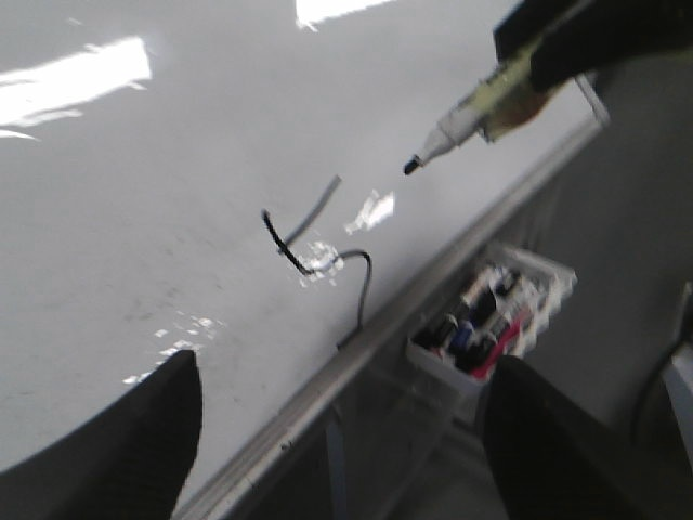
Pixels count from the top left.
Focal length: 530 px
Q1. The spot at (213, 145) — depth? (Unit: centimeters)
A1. Looks like 31.2 cm.

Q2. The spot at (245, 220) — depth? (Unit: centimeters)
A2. Looks like 31.1 cm.

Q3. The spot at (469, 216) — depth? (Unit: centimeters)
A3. Looks like 42.7 cm.

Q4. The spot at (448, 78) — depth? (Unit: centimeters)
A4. Looks like 45.7 cm.

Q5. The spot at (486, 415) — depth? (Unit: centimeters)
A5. Looks like 12.6 cm.

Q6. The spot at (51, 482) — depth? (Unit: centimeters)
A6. Looks like 6.6 cm.

